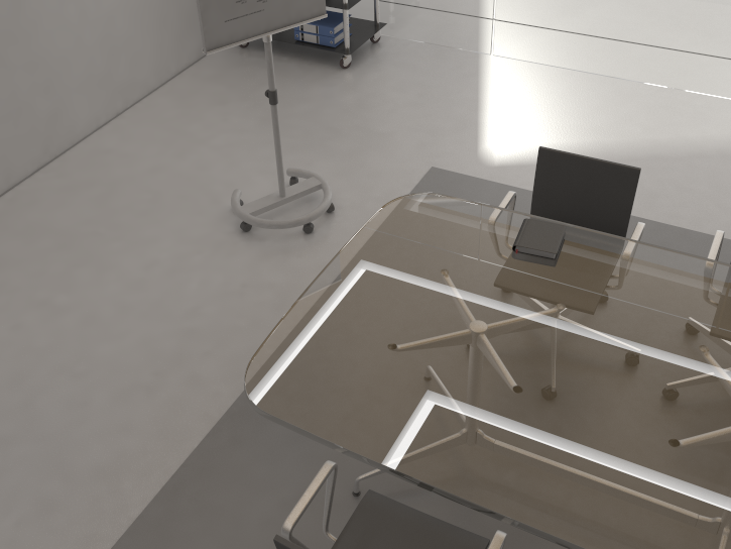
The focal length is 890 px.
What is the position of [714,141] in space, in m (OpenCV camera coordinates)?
(2.04, -0.78, 5.26)

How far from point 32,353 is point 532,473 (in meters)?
2.47

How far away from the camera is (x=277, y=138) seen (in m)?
4.52

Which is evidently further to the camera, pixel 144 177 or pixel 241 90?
pixel 241 90

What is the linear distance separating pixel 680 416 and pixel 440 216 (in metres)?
1.22

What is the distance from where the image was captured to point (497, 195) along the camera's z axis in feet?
16.0

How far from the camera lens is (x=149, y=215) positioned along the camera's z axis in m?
4.84

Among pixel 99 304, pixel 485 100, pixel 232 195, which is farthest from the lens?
pixel 485 100

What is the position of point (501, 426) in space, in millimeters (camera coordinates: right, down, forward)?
(402, 448, 2679)

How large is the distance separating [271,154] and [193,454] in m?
2.26

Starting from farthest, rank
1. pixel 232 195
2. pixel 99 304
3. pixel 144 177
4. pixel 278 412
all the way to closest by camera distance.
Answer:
pixel 144 177 > pixel 232 195 > pixel 99 304 > pixel 278 412

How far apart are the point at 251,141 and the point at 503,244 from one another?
2487 millimetres

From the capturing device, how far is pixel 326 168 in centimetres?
516

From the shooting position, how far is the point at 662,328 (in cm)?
299

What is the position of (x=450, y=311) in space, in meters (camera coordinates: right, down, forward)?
(0.29, 0.13, 3.08)

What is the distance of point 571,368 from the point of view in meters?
2.86

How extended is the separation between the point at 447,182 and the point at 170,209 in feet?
5.05

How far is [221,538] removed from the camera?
325 cm

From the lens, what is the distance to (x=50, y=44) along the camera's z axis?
5.05 metres

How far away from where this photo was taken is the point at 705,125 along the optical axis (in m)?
5.41

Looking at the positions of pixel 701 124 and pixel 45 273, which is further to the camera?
pixel 701 124

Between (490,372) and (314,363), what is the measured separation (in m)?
0.56

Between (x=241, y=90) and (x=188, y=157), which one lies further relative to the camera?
(x=241, y=90)
